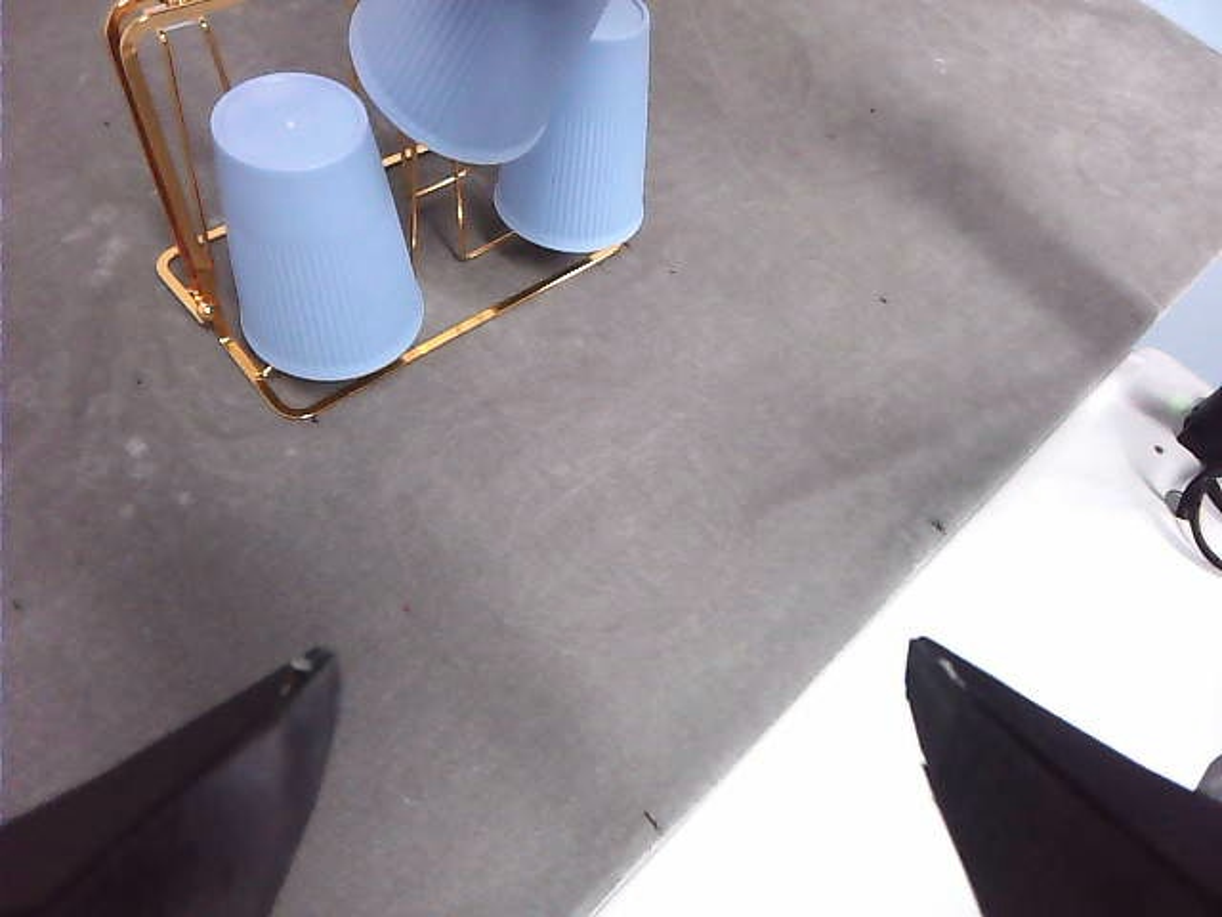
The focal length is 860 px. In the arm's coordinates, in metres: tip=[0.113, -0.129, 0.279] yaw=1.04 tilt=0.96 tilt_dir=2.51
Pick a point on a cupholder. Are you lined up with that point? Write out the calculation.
Cupholder: at (289, 392)
Where the gripper would land if it went straight down: (528, 910)
Error right in the image ≈ -0.135 m
Error up in the image ≈ 0.228 m
Image right, in the arm's axes = (cos(yaw), sin(yaw)) = (cos(1.04), sin(1.04)) = (0.506, 0.862)
Image up, in the arm's axes = (-sin(yaw), cos(yaw)) = (-0.862, 0.506)
Move = error right × image right + error up × image up = -0.135 × (0.506, 0.862) + 0.228 × (-0.862, 0.506) = (-0.265, -0.001) m
Goal = tip + move = (0.113, -0.129) + (-0.265, -0.001) = (-0.152, -0.130) m
Distance to move = √((-0.265)² + (-0.001)²) = 0.265 m
Lined up (within 0.02 m)? 0.265 ≥ 0.02, so no
